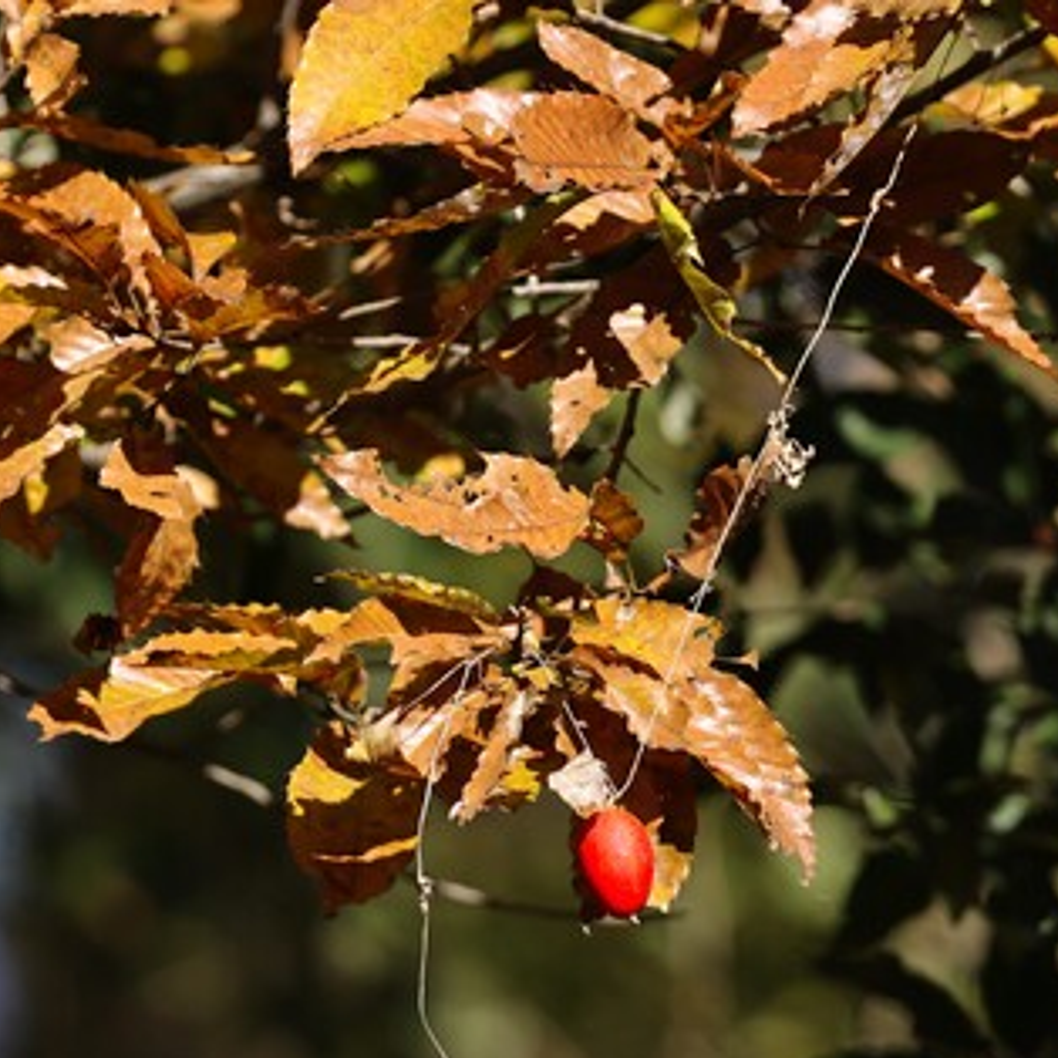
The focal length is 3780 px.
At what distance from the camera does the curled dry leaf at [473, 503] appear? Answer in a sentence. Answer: That's 3.9 ft.
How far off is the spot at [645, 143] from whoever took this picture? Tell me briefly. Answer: 3.9 ft or so.
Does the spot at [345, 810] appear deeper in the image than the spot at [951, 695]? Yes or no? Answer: No.
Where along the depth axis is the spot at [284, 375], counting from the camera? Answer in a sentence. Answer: That's 4.3 ft.
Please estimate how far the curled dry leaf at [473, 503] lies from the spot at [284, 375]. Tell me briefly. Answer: Looks like 0.5 ft.
